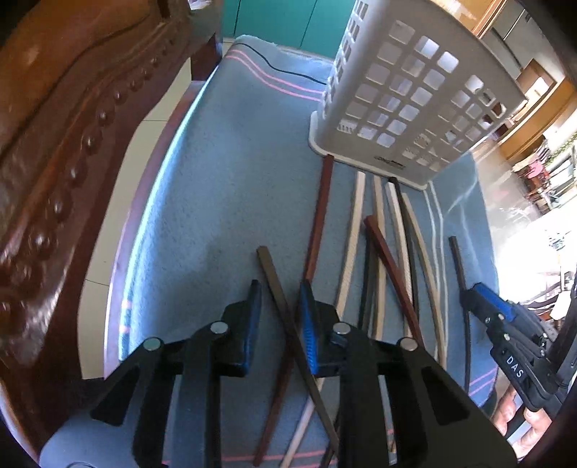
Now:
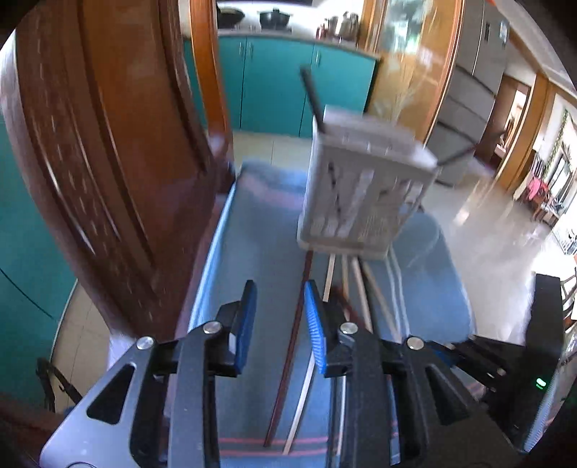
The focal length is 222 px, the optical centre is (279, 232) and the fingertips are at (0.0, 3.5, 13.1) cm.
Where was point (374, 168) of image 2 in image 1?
[459, 55]
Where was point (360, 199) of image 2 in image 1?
[427, 93]
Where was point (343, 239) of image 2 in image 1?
[382, 149]
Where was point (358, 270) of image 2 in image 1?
[395, 198]
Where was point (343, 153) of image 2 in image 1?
[426, 9]
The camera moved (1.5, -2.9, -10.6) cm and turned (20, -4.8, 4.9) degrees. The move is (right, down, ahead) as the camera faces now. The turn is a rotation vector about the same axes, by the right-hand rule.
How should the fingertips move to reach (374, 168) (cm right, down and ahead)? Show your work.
In image 1: (459, 55)
Lens distortion: too large to triangulate
Depth: about 19.7 cm
Right of the camera: about 9.4 cm
Down from the camera: about -6.3 cm
Offset = (right, down, depth) - fingertips = (9.4, -6.3, 19.7) - (0.0, 3.5, 13.1) = (9.4, -9.8, 6.6) cm
Is that point where the fingertips would close? no
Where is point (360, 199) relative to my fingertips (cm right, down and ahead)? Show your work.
In image 1: (427, 93)
Lens distortion: too large to triangulate
Depth: about 22.8 cm
Right of the camera: about 8.9 cm
Down from the camera: about -3.6 cm
Offset = (right, down, depth) - fingertips = (8.9, -3.6, 22.8) - (0.0, 3.5, 13.1) = (8.9, -7.1, 9.7) cm
Is that point where the fingertips would close? no
